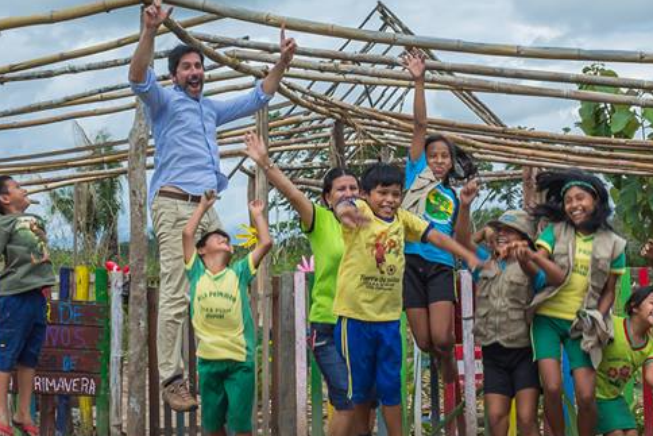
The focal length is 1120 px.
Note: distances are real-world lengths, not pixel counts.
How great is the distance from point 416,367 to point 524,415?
1.97m

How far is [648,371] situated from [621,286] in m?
0.79

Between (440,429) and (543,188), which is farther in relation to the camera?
(440,429)

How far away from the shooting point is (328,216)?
599 cm

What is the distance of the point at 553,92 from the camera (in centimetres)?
813

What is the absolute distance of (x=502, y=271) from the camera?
5.65 m

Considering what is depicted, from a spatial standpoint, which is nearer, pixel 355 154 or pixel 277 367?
pixel 277 367

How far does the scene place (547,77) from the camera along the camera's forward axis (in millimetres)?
7573

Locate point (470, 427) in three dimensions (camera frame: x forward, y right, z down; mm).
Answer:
(7317, 942, 1372)

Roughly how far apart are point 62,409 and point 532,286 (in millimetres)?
4027

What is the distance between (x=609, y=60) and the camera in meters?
6.94

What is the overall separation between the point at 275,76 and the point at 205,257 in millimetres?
1383

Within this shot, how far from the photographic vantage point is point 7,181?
24.3 ft

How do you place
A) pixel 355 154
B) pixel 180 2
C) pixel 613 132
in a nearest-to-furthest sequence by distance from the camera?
pixel 180 2
pixel 613 132
pixel 355 154

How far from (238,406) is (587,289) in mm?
1876

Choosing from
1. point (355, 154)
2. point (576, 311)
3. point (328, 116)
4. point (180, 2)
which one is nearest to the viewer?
point (576, 311)

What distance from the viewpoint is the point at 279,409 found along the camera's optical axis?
25.2ft

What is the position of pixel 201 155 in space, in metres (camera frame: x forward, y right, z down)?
(6.64, -0.73, -0.36)

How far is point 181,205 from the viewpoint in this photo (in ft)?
21.5

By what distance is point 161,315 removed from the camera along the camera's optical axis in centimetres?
669

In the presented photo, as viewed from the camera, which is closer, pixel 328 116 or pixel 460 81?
pixel 460 81

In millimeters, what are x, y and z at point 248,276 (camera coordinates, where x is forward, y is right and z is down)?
(5949, -405, 305)

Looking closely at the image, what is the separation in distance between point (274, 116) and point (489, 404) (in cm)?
814
